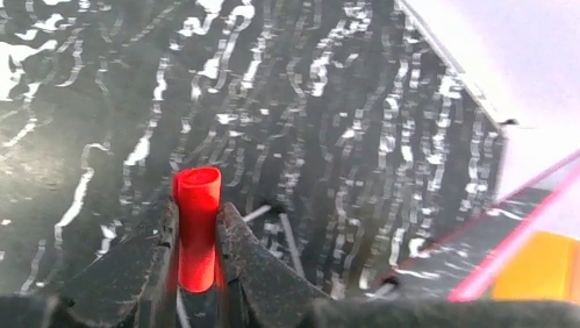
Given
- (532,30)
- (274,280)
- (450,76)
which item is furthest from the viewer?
(450,76)

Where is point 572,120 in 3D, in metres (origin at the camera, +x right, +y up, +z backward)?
(0.483, 0.077, -0.961)

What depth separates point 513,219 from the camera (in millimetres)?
314

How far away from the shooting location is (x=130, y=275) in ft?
0.282

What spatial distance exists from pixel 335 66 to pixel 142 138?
280 mm

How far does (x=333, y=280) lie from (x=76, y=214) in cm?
34.0

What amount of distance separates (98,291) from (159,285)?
13mm

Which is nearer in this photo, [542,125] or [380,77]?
[380,77]

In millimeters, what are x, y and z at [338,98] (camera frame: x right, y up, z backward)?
(55, 77, -609)

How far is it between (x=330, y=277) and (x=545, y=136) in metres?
0.611

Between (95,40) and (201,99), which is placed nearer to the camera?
(95,40)

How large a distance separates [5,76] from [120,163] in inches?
4.34

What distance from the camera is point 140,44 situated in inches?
15.66

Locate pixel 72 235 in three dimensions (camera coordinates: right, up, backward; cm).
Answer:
(-16.3, -5.4, -35.7)

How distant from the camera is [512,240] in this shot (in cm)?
28.0

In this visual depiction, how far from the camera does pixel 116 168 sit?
0.385 metres

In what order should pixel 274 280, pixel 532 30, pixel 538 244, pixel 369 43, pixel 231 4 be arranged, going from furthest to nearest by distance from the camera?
pixel 532 30 → pixel 538 244 → pixel 369 43 → pixel 231 4 → pixel 274 280

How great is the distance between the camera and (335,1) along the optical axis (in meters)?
0.599

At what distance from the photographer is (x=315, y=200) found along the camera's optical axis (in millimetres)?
579

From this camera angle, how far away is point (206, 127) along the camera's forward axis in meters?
0.454

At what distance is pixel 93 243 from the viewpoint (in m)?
0.371

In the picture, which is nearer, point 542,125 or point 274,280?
point 274,280

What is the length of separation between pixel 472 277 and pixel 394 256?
47.5cm
